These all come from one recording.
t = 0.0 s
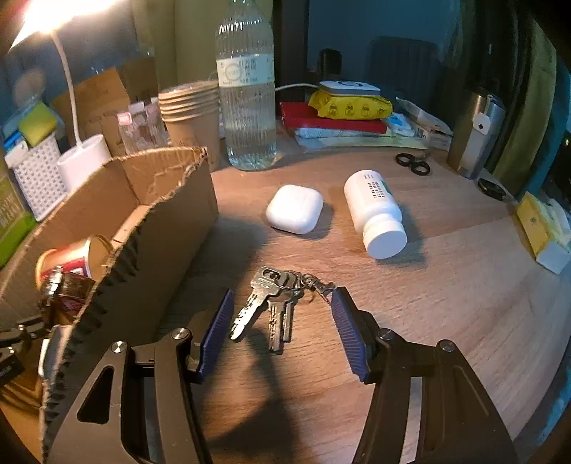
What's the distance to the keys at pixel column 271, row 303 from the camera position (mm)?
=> 143
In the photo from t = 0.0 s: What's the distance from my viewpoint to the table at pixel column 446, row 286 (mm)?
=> 147
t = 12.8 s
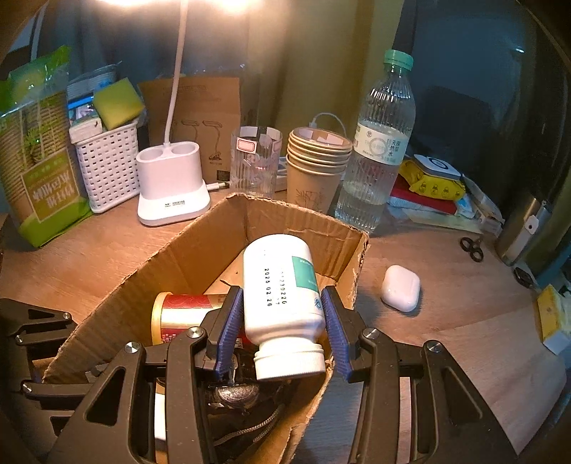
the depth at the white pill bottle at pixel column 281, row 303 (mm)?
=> 96
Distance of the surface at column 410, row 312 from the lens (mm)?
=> 196
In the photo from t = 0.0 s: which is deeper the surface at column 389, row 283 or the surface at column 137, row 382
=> surface at column 389, row 283
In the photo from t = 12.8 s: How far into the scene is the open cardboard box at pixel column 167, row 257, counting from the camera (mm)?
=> 143
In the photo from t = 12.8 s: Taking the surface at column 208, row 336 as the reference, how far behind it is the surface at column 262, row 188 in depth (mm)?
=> 183
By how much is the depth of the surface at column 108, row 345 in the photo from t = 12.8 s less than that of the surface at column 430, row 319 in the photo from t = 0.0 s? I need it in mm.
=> 30
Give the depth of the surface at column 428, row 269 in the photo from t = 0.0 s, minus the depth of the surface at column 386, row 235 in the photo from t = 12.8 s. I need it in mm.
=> -130
